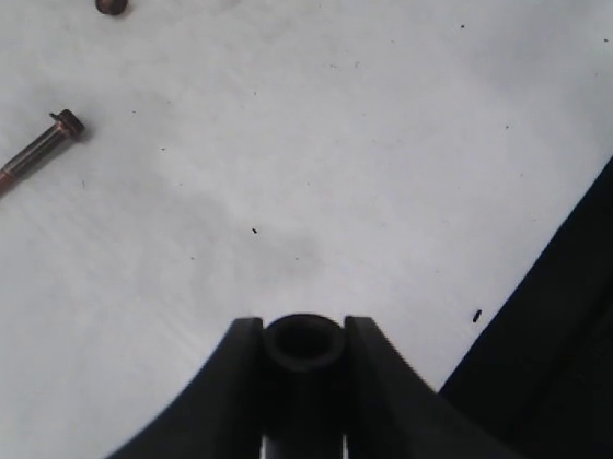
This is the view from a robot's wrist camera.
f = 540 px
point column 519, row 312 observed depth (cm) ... 32.0
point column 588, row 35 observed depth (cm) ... 38.4
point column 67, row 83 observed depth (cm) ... 31.0
